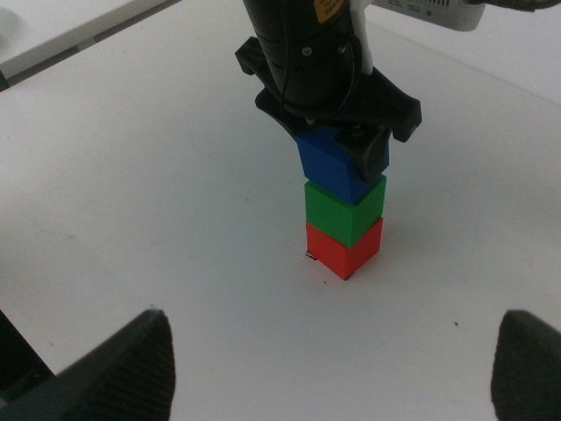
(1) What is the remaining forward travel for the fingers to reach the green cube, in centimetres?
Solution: Around 29.7 cm forward.
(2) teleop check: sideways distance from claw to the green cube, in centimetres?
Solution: 2.4 cm to the right, approximately.
